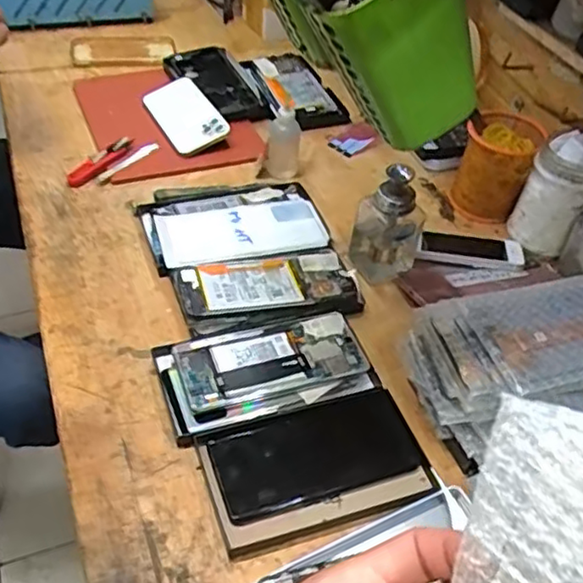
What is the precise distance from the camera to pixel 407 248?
66.0cm

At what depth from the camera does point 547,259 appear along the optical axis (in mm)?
708

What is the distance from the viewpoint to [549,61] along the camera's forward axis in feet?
2.331

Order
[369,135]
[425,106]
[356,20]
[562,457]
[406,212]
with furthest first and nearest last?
[369,135] → [406,212] → [425,106] → [356,20] → [562,457]

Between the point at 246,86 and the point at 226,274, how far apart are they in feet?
1.144

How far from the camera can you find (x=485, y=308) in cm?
50.6

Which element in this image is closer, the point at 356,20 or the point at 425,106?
the point at 356,20

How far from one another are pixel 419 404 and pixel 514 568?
31.8 cm

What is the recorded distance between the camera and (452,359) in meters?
0.502

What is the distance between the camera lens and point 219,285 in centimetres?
60.9

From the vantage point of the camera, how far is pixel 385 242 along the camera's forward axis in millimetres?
643

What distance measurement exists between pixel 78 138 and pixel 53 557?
28.59 inches

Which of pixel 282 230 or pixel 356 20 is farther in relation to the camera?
pixel 282 230

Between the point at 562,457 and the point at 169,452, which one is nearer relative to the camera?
the point at 562,457

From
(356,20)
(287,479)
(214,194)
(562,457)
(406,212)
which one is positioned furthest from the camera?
(214,194)

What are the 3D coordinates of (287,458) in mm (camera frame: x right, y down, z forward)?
(-3, 130, 505)

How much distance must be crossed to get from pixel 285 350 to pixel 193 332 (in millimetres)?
83

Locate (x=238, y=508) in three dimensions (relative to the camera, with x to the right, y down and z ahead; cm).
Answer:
(-3.9, 16.1, 47.9)

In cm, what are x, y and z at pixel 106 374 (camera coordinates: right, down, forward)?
(-16.0, 7.2, 55.8)

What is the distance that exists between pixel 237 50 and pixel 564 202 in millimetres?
635

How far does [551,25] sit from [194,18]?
584 mm

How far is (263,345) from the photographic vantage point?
1.886 feet

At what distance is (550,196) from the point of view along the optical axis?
656 millimetres
